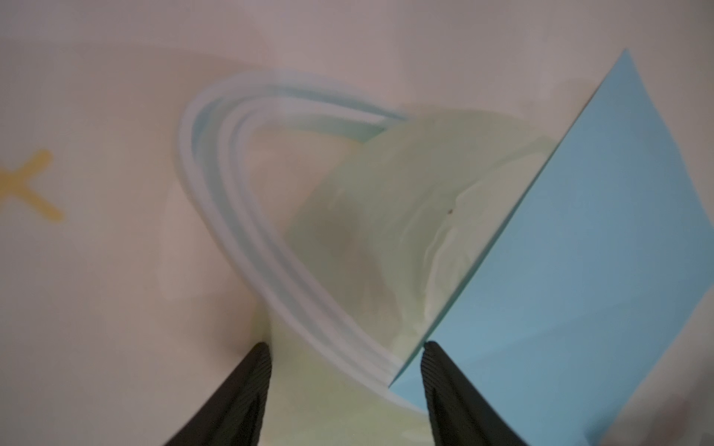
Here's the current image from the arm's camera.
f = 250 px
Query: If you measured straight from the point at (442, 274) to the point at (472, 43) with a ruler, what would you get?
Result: Close to 8.4 cm.
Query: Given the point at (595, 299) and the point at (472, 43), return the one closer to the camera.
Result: The point at (472, 43) is the nearer one.
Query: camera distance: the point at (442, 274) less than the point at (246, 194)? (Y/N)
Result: N
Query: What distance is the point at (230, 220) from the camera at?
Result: About 8.1 cm from the camera.
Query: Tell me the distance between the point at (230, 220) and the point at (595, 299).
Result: I'd say 18.9 cm.
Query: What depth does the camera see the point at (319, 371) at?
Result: It's 10.1 cm away.
